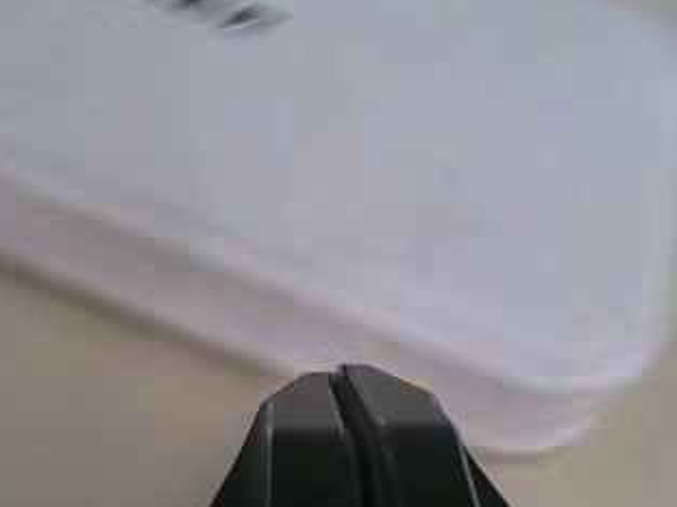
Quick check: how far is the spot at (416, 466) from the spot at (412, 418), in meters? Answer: 0.007 m
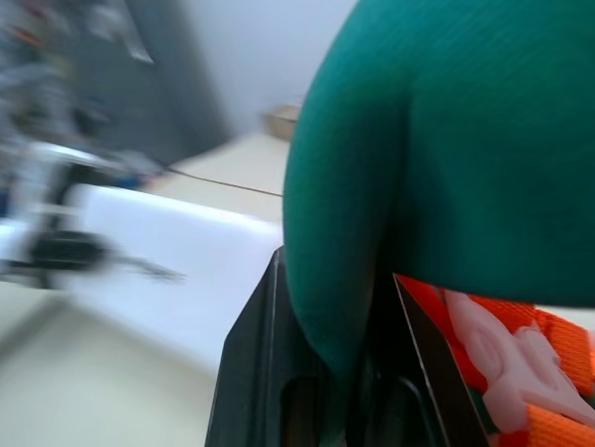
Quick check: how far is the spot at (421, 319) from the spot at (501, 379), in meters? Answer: 0.050 m
